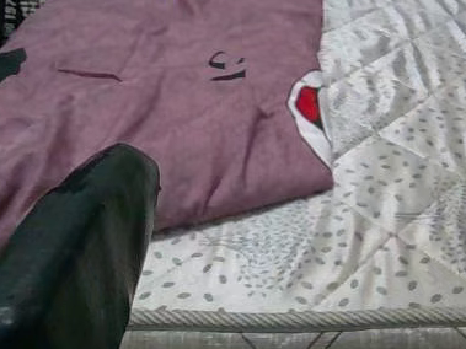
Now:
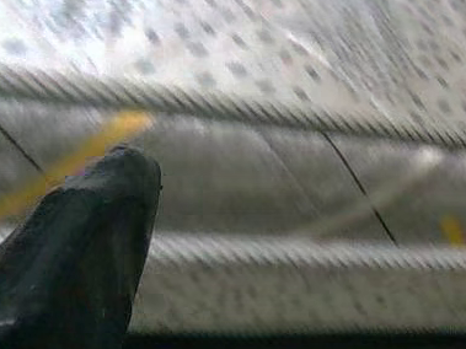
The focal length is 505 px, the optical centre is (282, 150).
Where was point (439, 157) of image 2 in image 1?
out of view
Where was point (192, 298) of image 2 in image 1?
out of view
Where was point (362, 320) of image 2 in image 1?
out of view
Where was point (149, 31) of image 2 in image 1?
out of view
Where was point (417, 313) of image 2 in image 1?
out of view
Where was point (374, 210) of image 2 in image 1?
out of view
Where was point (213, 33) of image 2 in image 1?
out of view
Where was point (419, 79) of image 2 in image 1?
out of view
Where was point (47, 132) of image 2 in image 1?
out of view
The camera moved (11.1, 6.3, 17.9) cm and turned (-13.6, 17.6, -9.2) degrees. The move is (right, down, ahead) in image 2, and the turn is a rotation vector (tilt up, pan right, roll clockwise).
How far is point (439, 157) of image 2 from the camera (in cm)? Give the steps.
In image 1: out of view, so can't triangulate
Depth by eye ≈ 25.7 cm
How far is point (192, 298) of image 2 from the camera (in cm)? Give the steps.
In image 1: out of view, so can't triangulate
Depth by eye ≈ 29.4 cm
